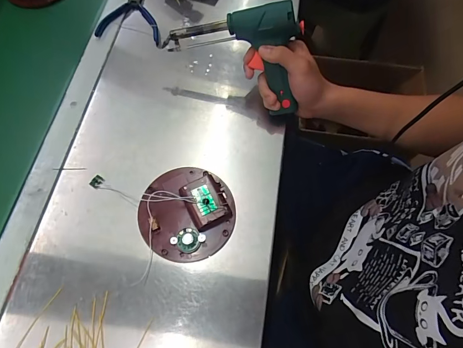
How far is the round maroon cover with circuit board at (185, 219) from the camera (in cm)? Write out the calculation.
Edge pixels: (137, 214), (235, 214)
Physical size ~ 12.4 cm
Apparent size = 235 - 137 = 98 px
Focal length ~ 320 px
Depth = focal length * physical size / apparent size = 320 * 12.4 / 98 = 40.5 cm
